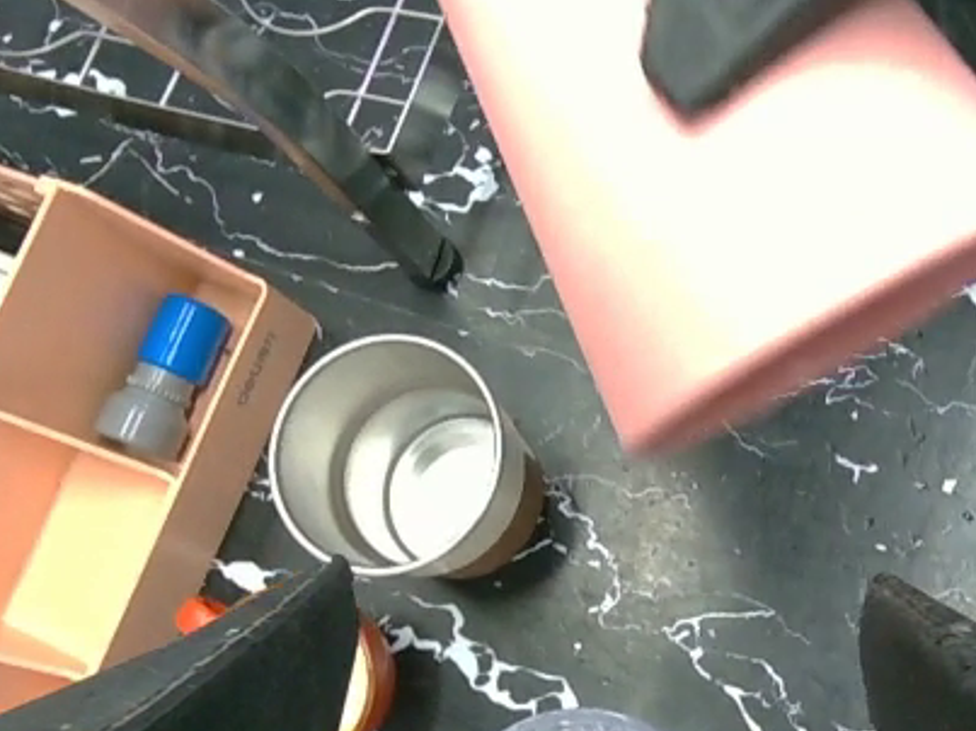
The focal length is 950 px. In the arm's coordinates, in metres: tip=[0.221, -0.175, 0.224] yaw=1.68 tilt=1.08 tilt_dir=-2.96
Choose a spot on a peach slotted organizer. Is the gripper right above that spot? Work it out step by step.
Peach slotted organizer: pixel (37, 557)
Going straight down, the gripper lands at: (682, 642)
Offset right in the picture ≈ -0.254 m
Offset up in the picture ≈ 0.031 m
Picture right, in the arm's axes = (cos(yaw), sin(yaw)) = (cos(1.68), sin(1.68)) = (-0.109, 0.994)
Picture up, in the arm's axes = (-sin(yaw), cos(yaw)) = (-0.994, -0.109)
Move = offset right × picture right + offset up × picture up = -0.254 × (-0.109, 0.994) + 0.031 × (-0.994, -0.109) = (-0.003, -0.256) m
Target = tip + move = (0.221, -0.175) + (-0.003, -0.256) = (0.218, -0.431) m
Distance to move = √((-0.003)² + (-0.256)²) = 0.256 m
Lined up (within 0.02 m)? 0.256 ≥ 0.02, so no
